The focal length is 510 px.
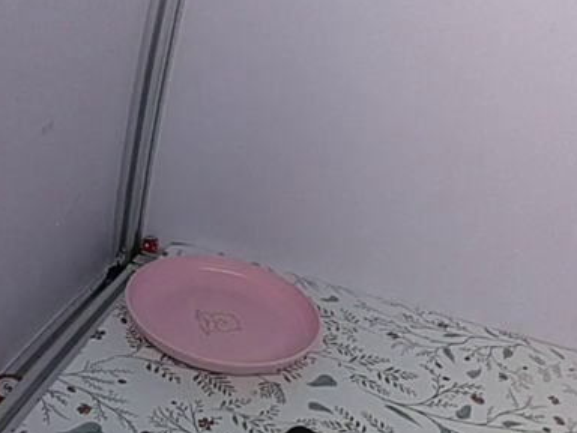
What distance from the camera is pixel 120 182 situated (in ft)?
2.011

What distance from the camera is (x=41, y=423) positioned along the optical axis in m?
0.327

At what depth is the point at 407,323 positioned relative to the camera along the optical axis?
61.3cm

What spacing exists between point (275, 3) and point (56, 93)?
277 millimetres

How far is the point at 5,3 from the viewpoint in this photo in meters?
0.306

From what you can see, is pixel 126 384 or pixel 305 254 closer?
pixel 126 384

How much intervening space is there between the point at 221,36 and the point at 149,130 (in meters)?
0.143

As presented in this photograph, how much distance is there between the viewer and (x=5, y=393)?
0.386 m

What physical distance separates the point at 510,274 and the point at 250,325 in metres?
0.352

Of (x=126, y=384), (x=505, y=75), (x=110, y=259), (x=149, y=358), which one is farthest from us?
(x=110, y=259)

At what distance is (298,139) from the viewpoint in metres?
0.611

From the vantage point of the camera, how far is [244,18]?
573mm

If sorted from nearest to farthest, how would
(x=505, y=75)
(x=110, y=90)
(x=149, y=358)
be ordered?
(x=149, y=358), (x=110, y=90), (x=505, y=75)

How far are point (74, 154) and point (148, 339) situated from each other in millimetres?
198

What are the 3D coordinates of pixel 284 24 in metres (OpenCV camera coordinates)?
(-0.003, -0.223, 0.570)

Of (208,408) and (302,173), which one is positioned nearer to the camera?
(208,408)

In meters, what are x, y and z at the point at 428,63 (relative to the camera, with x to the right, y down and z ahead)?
(0.163, -0.178, 0.564)

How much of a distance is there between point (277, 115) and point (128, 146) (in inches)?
7.26

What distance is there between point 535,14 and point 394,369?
0.438 metres

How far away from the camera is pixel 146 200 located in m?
0.658

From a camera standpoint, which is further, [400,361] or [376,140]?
[376,140]

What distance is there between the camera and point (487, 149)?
0.585 m

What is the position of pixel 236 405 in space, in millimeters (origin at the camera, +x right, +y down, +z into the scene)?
(-43, 158, 408)
